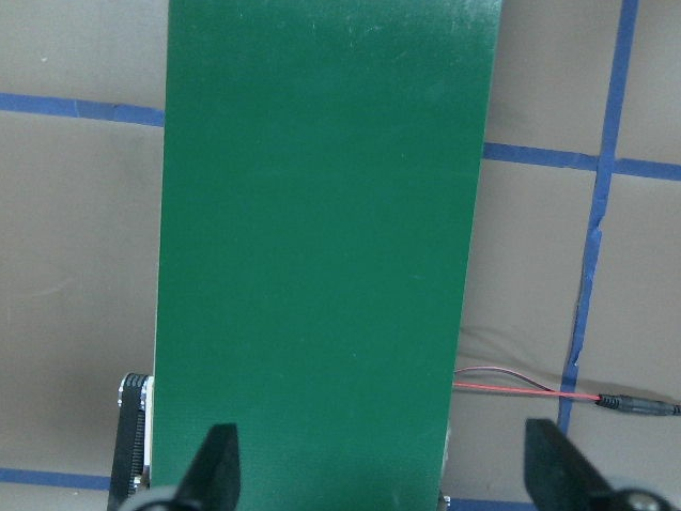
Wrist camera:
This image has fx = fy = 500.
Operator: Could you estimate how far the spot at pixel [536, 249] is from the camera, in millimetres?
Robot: about 315 mm
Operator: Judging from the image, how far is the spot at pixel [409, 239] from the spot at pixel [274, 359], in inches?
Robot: about 3.5 in
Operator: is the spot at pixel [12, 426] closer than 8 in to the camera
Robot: nope
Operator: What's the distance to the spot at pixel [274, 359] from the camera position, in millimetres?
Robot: about 246 mm
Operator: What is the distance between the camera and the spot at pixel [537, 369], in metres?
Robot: about 0.326 m
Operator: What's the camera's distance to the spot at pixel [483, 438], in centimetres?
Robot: about 33.2 cm
